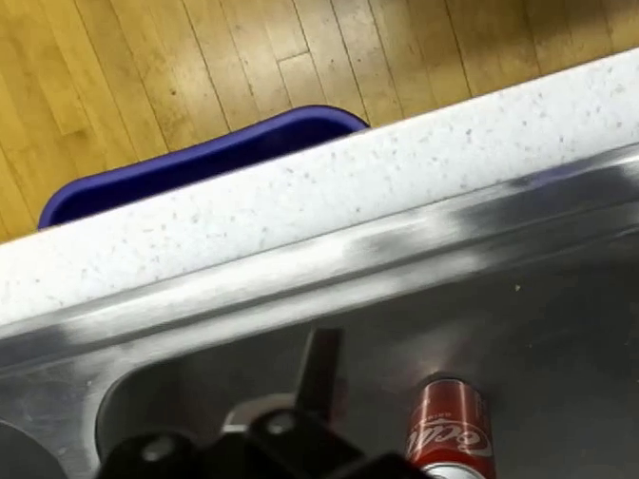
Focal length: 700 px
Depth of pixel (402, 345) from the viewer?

The depth is 15.8 in.

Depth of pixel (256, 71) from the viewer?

The depth is 47.1 in.

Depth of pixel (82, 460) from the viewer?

The depth is 15.0 in.

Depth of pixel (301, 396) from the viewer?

The depth is 5.0 in.

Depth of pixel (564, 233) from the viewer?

The depth is 12.8 in.

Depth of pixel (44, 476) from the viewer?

The depth is 20.7 in.

